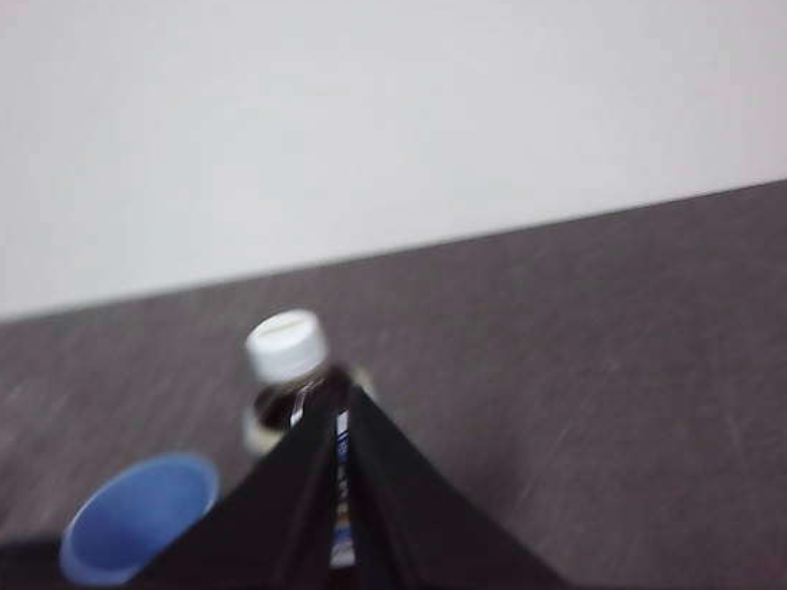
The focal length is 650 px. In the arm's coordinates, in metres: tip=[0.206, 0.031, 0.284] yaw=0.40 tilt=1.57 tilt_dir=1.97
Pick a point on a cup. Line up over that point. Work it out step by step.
Cup: at (144, 507)
Where the gripper would land: below the picture
Gap right in the picture ~ -0.168 m
Gap up in the picture ~ 0.201 m
Picture right, in the arm's axes = (cos(yaw), sin(yaw)) = (cos(0.40), sin(0.40)) = (0.921, 0.389)
Picture up, in the arm's axes = (-sin(yaw), cos(yaw)) = (-0.389, 0.921)
Move = gap right * picture right + gap up * picture up = -0.168 * (0.921, 0.389) + 0.201 * (-0.389, 0.921) = (-0.233, 0.120) m
New position = tip + move = (0.206, 0.031) + (-0.233, 0.120) = (-0.027, 0.151) m
Distance to move = sqrt((-0.233)**2 + 0.120**2) = 0.262 m
Lined up before the move (within 0.02 m)? 0.262 >= 0.02, so no
